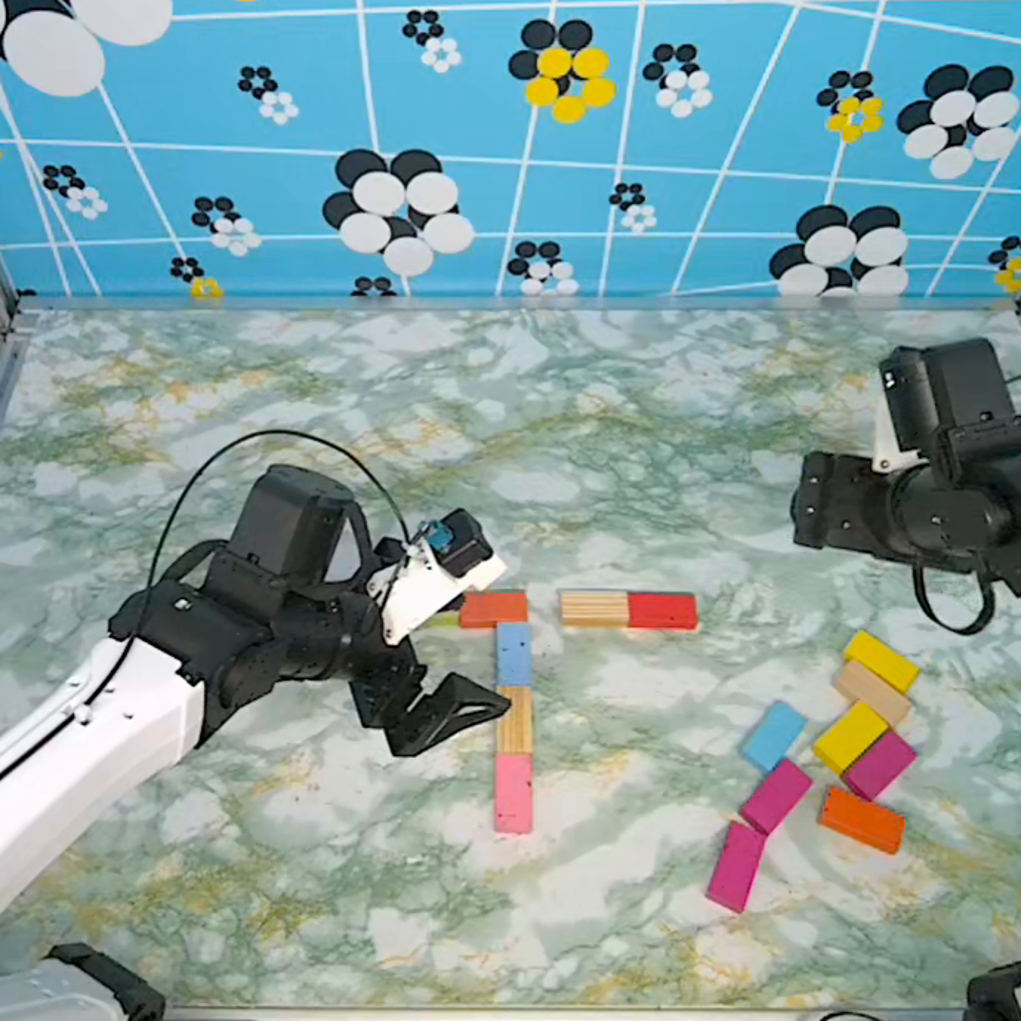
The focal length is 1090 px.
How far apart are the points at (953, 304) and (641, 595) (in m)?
0.555
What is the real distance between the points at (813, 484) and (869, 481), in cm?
3.7
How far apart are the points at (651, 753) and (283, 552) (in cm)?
43.1
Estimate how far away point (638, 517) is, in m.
1.055
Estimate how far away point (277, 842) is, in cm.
86.0
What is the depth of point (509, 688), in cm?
92.4
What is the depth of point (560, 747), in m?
0.908
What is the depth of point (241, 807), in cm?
87.8
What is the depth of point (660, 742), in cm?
90.9
